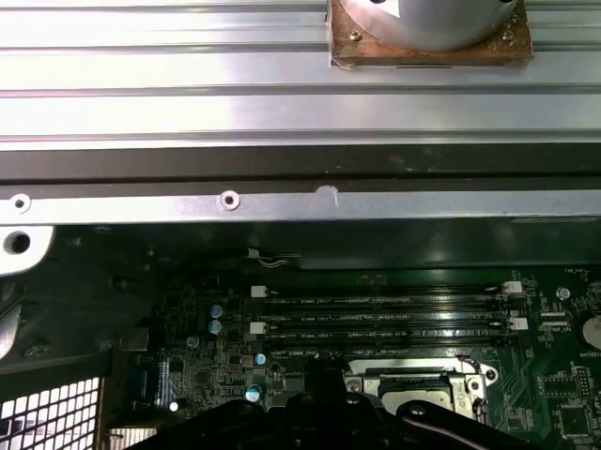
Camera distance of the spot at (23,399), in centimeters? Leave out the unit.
13.3
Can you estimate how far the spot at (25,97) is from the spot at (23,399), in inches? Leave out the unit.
9.8
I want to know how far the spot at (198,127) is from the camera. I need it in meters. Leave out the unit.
0.276
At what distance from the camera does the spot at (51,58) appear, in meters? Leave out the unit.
0.294
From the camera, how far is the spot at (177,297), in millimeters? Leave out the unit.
231
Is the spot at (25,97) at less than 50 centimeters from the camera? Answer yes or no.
yes
